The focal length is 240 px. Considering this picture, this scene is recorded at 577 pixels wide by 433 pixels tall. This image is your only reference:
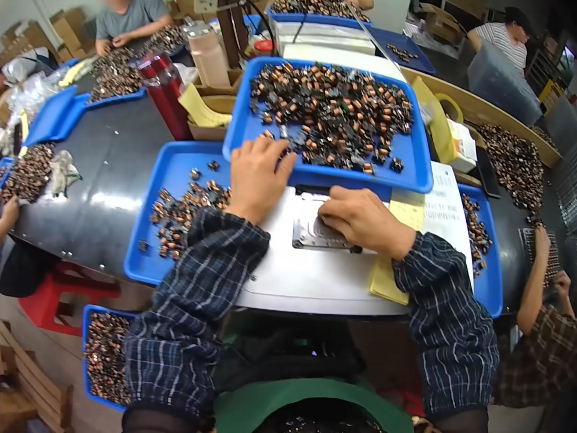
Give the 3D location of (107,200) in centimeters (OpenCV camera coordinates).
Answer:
(-45.2, -4.2, 48.4)

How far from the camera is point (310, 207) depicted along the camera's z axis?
341 mm

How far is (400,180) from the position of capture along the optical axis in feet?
1.136

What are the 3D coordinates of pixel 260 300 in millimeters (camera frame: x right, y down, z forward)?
(-33, 102, 281)

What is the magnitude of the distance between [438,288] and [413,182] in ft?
0.586

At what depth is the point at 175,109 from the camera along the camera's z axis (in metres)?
0.446

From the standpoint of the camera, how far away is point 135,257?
1.336 ft

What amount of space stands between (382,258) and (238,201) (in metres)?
0.203

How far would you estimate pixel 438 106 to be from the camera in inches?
20.23

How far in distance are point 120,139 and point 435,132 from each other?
0.907 metres

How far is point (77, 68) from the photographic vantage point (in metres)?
0.788

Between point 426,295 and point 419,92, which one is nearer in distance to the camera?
point 426,295

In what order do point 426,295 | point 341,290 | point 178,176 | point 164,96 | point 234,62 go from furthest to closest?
point 234,62, point 178,176, point 164,96, point 341,290, point 426,295

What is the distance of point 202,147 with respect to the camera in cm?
52.1

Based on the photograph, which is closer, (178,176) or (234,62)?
(178,176)

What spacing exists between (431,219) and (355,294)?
0.176m

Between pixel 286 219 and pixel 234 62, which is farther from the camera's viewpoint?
pixel 234 62

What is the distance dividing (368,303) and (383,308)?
2.4 cm

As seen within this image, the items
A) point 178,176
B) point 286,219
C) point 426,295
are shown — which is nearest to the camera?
point 426,295

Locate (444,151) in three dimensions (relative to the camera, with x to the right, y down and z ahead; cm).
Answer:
(39.1, -15.5, 48.7)

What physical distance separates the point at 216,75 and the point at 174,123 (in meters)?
0.157

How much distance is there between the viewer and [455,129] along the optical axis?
0.483 m

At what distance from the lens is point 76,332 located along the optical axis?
0.781 metres
